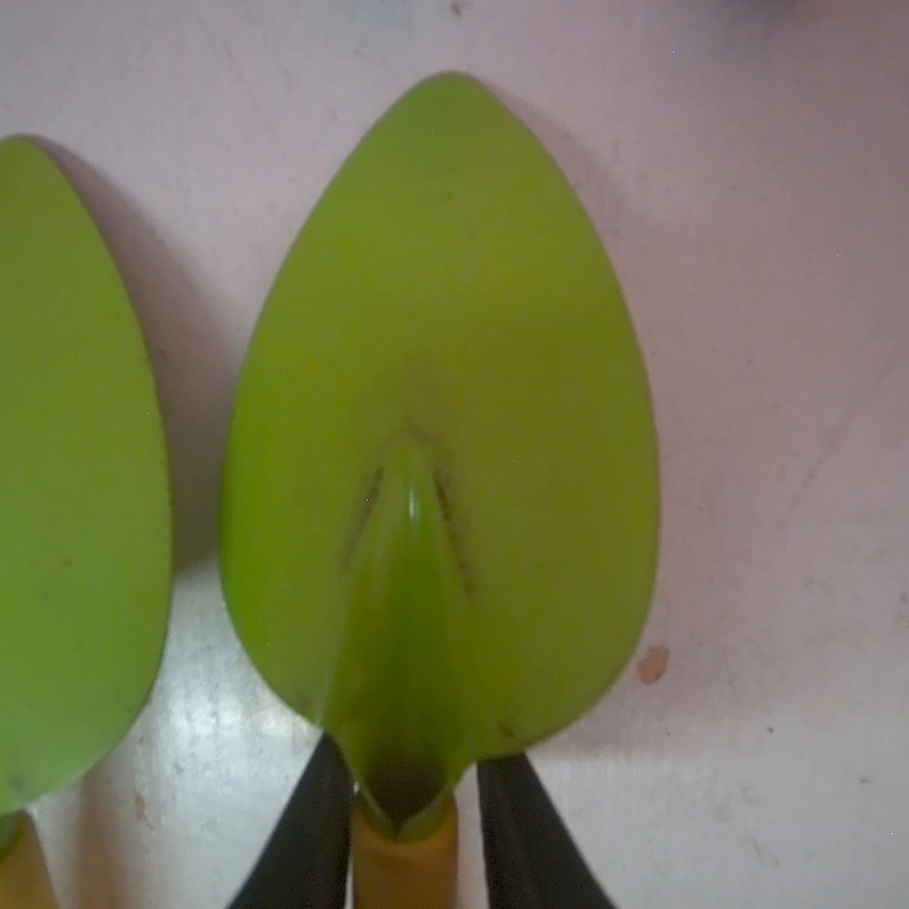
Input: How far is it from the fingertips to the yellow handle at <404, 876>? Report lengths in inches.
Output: 1 in
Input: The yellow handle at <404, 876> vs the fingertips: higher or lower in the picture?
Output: Lower
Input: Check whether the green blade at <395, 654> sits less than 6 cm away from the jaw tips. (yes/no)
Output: Yes
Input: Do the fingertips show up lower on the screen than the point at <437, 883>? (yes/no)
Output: No
